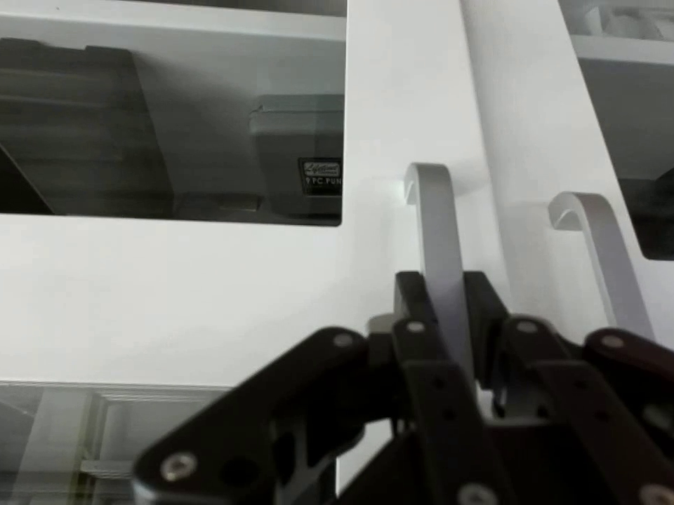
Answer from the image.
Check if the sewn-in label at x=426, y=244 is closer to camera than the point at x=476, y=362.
Sewn-in label not visible
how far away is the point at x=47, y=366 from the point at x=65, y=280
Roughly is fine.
About 33 millimeters
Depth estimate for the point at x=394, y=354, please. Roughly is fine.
About 120 millimeters
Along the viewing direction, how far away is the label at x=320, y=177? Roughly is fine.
About 444 millimeters
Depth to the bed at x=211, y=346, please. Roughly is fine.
Not visible
